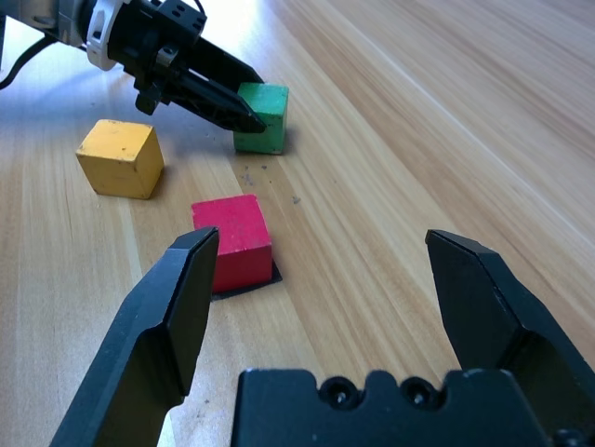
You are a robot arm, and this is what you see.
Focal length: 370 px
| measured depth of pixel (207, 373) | 0.188 m |
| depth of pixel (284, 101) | 0.287 m |
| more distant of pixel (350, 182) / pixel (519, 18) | pixel (519, 18) |
